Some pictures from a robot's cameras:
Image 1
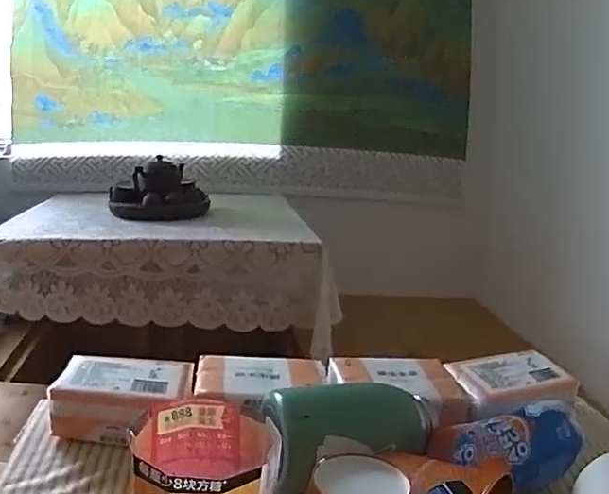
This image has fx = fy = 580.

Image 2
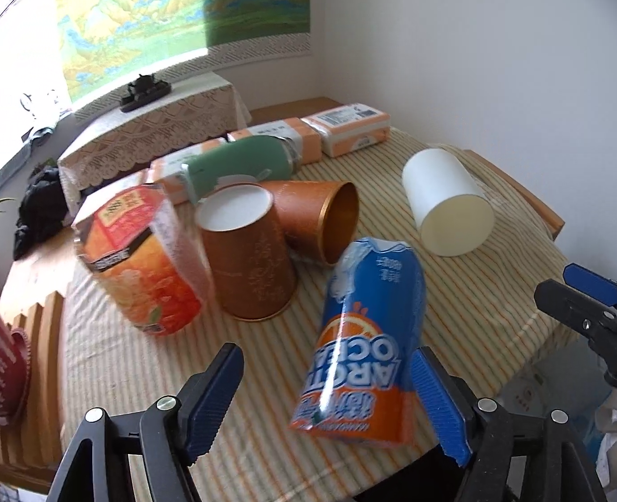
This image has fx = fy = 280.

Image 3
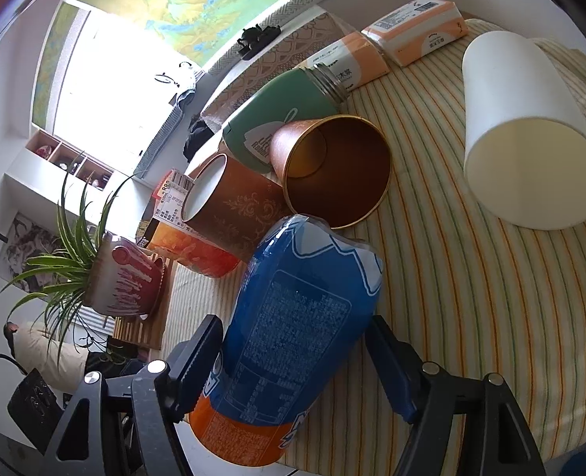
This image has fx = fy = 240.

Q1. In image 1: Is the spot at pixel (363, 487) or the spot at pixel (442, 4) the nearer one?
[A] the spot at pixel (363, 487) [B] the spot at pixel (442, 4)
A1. [A]

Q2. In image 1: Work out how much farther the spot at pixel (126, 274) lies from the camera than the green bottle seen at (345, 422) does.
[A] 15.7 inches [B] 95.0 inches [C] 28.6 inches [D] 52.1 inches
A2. [C]

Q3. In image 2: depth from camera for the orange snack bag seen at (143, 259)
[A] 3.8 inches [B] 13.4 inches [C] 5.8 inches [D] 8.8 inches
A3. [C]

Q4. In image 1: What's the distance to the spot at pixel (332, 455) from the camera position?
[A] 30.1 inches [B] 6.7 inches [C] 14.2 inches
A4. [C]

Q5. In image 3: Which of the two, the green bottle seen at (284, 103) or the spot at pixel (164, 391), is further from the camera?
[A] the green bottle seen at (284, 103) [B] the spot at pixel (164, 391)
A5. [A]

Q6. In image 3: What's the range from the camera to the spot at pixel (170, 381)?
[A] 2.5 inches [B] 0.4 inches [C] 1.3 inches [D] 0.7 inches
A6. [A]

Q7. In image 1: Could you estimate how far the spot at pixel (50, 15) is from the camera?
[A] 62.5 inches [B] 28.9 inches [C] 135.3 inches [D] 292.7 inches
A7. [A]

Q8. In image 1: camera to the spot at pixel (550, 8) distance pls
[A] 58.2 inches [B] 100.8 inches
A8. [A]

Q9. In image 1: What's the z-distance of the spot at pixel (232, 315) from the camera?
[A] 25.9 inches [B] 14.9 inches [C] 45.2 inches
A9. [C]

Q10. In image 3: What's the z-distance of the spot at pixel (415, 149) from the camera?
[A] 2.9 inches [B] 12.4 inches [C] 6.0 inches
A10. [C]

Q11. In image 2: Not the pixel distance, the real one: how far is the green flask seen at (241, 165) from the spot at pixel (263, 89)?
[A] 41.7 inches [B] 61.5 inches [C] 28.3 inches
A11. [B]

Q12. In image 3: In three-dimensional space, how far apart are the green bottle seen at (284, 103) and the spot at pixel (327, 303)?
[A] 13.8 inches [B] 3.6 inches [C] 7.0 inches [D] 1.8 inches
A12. [C]

